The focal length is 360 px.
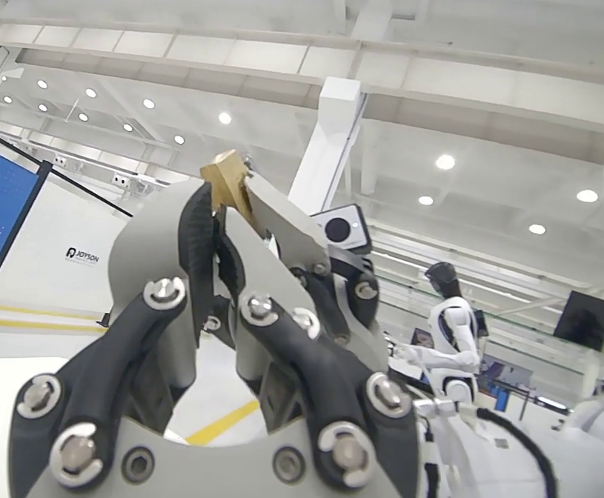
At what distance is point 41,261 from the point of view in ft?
7.762

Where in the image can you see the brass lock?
(225,178)

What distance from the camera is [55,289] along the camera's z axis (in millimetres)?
2584

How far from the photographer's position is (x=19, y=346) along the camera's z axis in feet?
6.199

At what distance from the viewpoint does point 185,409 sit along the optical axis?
7.675ft
